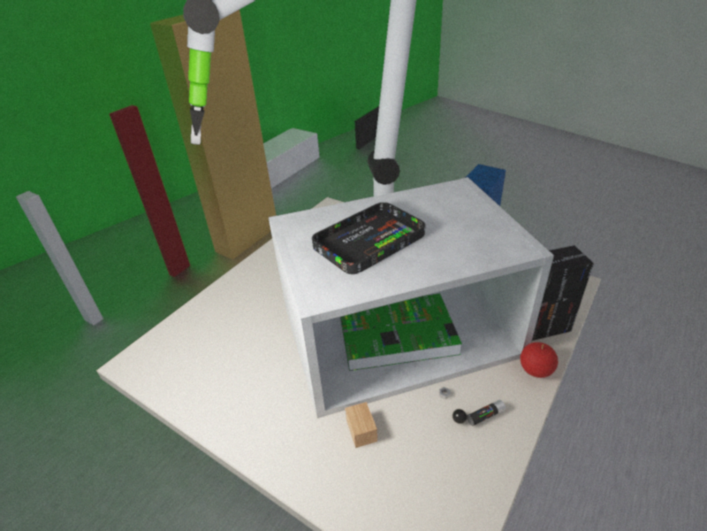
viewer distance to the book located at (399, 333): 955 mm
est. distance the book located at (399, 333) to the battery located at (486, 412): 223 mm
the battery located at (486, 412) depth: 831 mm
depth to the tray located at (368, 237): 859 mm
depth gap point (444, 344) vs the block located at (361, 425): 121 mm
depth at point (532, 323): 889 mm
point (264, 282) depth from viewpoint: 1180 mm
